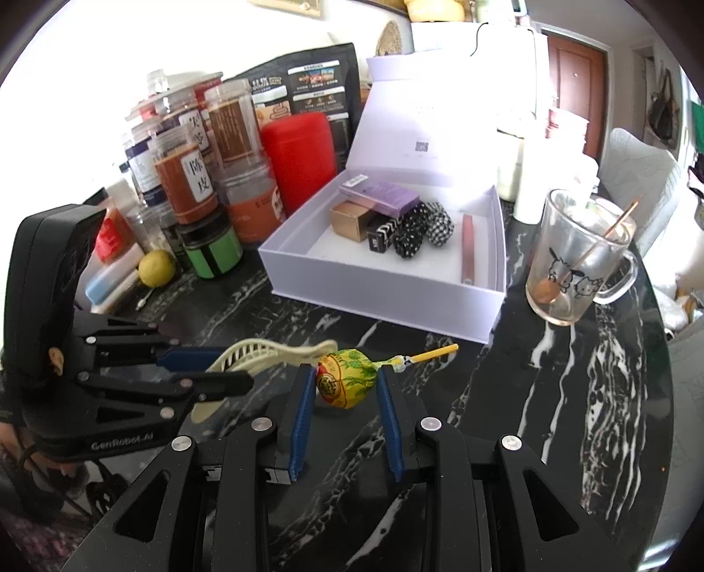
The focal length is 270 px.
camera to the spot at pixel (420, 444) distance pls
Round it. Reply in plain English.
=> The camera's distance to the spot at pixel (420, 444) comes out to 0.07 metres.
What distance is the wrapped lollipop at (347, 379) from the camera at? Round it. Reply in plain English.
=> In this image, the depth of the wrapped lollipop at (347, 379) is roughly 0.11 metres.
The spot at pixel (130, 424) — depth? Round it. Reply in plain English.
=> The depth of the spot at pixel (130, 424) is 0.08 metres.
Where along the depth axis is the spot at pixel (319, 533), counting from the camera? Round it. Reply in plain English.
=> Looking through the camera, the spot at pixel (319, 533) is about 0.13 metres away.
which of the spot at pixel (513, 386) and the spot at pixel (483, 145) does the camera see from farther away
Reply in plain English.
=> Seen from the camera, of the spot at pixel (513, 386) and the spot at pixel (483, 145) the further one is the spot at pixel (483, 145).
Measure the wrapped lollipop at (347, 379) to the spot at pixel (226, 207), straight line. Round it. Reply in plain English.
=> From the wrapped lollipop at (347, 379) to the spot at pixel (226, 207) it is 0.29 metres.
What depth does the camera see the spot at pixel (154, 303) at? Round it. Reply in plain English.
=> The scene depth at the spot at pixel (154, 303) is 0.31 metres.
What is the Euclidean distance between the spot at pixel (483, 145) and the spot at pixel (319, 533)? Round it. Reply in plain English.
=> The distance of the spot at pixel (483, 145) from the spot at pixel (319, 533) is about 0.47 metres.
